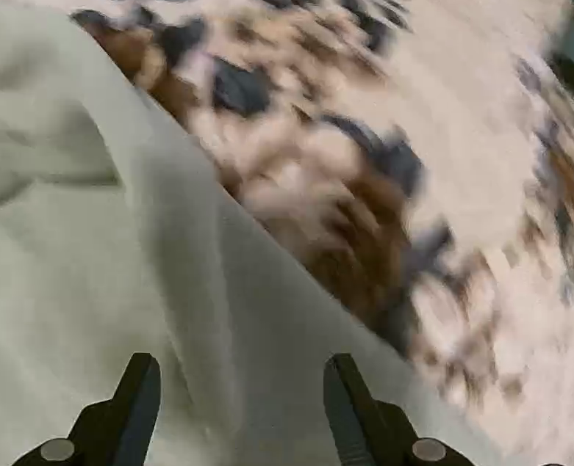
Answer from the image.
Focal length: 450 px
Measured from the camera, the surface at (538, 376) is 0.33 meters away.
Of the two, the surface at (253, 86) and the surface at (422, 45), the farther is the surface at (422, 45).
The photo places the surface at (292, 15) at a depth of 0.30 meters.
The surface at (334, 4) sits 0.31 meters from the camera.
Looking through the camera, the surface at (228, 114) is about 0.28 meters away.
